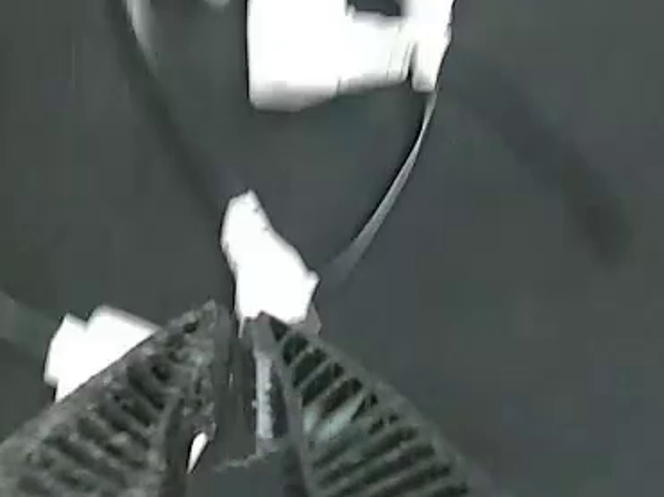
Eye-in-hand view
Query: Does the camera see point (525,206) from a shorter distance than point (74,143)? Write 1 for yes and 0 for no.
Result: 0
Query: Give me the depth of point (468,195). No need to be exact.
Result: About 13 inches
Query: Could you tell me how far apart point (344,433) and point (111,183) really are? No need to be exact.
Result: About 8 inches
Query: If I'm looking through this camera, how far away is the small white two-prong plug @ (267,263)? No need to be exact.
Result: About 12 inches
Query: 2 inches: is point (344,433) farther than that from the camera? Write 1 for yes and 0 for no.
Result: 1
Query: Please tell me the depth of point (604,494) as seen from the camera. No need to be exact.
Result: About 14 inches
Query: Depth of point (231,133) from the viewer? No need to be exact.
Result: About 11 inches
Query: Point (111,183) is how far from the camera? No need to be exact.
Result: About 11 inches
